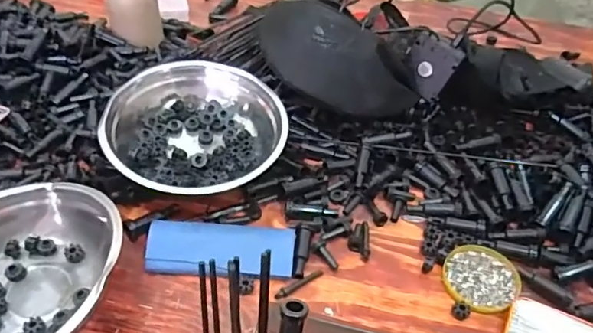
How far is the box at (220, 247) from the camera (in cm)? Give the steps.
Opposite edges: (145, 246), (293, 253)
Physical span ~ 16.6 cm
Apparent span = sqrt((293 - 145)**2 + (253 - 246)**2) = 148 px
Focal length ~ 520 px
Distance = focal length * physical span / apparent span = 520 * 16.6 / 148 = 58.3 cm
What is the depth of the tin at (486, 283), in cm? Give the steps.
Opposite edges: (442, 279), (521, 279)
Physical span ~ 9.0 cm
Apparent span = 521 - 442 = 79 px
Distance = focal length * physical span / apparent span = 520 * 9.0 / 79 = 59.2 cm
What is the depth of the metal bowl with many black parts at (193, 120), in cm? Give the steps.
Opposite edges: (97, 128), (288, 128)
Physical span ~ 24.1 cm
Apparent span = 288 - 97 = 191 px
Distance = focal length * physical span / apparent span = 520 * 24.1 / 191 = 65.6 cm
